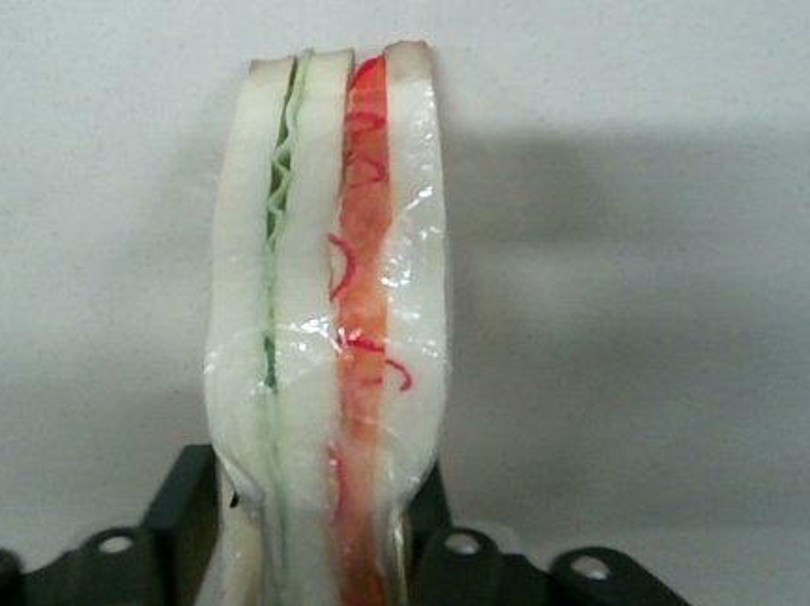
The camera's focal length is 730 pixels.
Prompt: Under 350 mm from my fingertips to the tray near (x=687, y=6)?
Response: yes

